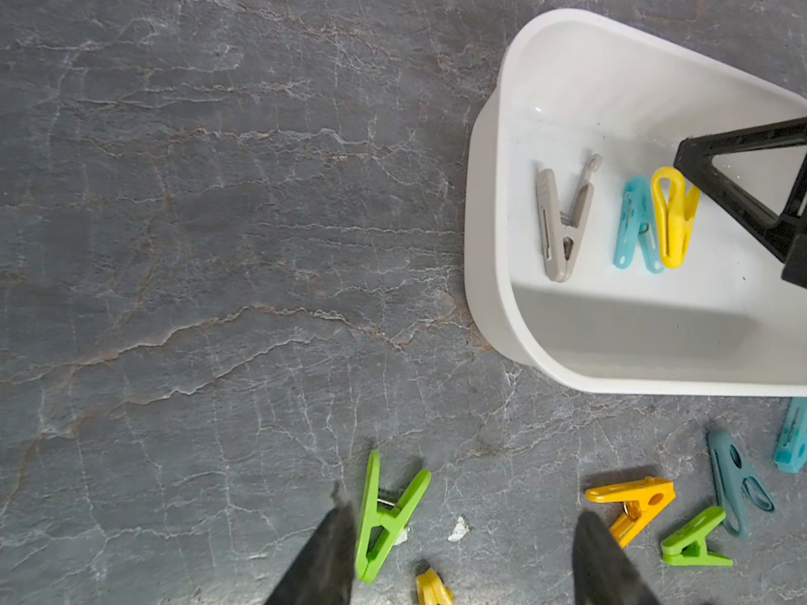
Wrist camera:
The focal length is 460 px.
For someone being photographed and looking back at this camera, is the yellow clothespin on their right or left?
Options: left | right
left
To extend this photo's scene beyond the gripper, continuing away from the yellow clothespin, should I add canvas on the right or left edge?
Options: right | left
left
